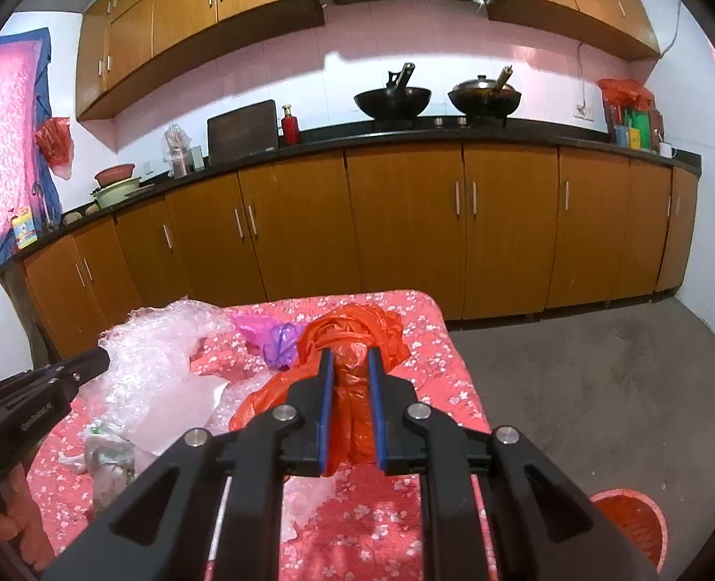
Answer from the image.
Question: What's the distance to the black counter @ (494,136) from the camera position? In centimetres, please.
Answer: Estimated at 77.3 centimetres.

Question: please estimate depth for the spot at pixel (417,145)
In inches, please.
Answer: About 32.3 inches from the camera.

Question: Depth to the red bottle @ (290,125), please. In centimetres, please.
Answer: 123.6 centimetres.

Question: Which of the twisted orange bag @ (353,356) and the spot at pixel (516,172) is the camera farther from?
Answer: The spot at pixel (516,172), it's more distant.

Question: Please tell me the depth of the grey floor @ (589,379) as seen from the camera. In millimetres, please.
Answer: 748 millimetres, roughly.

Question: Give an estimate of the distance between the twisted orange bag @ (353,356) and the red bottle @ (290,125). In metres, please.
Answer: 1.437 metres or so.

